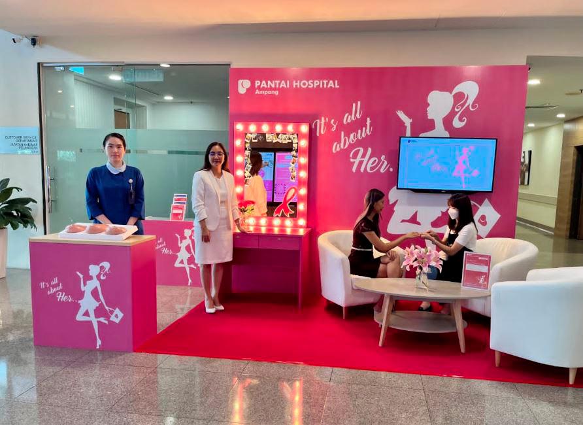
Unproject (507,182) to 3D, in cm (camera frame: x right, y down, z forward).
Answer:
(224, -31, 426)

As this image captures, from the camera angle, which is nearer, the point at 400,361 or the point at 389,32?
the point at 400,361

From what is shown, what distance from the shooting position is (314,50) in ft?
15.5

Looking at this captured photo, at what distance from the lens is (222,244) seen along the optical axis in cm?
392

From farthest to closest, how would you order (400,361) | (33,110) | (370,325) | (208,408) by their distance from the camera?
(33,110) > (370,325) > (400,361) > (208,408)

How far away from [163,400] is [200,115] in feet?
12.3

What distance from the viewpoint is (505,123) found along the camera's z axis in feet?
13.9

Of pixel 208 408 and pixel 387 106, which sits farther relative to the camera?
pixel 387 106

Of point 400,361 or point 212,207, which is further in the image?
point 212,207

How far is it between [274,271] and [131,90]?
9.67ft

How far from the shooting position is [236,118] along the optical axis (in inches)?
182

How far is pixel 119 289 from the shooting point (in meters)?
2.96

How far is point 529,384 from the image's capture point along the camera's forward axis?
8.70 feet

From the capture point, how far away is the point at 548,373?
2.80m

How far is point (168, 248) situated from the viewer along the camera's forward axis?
486 centimetres

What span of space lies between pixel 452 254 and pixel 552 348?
1.22 m

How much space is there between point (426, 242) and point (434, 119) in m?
1.30

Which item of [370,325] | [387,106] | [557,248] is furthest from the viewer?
[557,248]

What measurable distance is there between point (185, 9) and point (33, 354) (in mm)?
3374

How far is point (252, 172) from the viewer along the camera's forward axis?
450cm

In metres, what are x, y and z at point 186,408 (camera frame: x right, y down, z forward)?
(-0.59, 1.11, 2.32)

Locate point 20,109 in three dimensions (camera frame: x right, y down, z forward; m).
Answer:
(-3.56, -1.35, 5.41)

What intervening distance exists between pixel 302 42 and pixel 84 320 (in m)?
3.63
